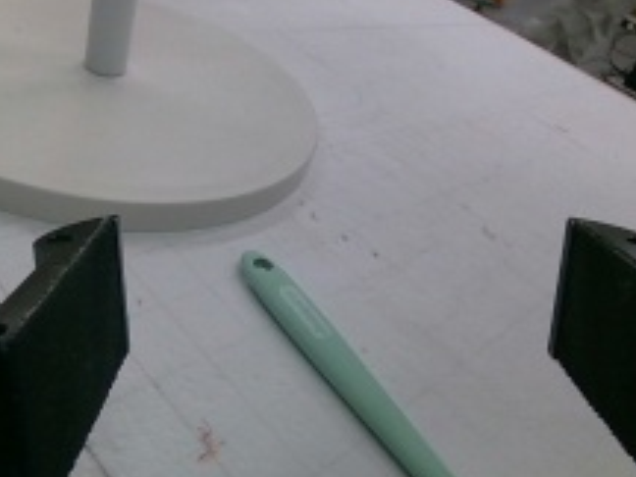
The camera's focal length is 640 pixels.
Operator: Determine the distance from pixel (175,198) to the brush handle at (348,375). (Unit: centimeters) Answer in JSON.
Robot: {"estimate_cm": 8.9}
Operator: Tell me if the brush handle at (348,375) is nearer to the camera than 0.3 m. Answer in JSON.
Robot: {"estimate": true}
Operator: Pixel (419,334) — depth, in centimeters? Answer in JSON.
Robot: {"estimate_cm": 23.4}
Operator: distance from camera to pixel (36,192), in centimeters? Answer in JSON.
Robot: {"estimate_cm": 20.8}
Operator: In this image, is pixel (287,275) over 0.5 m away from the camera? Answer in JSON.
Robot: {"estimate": false}
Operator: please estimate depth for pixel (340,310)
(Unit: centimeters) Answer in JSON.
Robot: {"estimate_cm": 23.0}
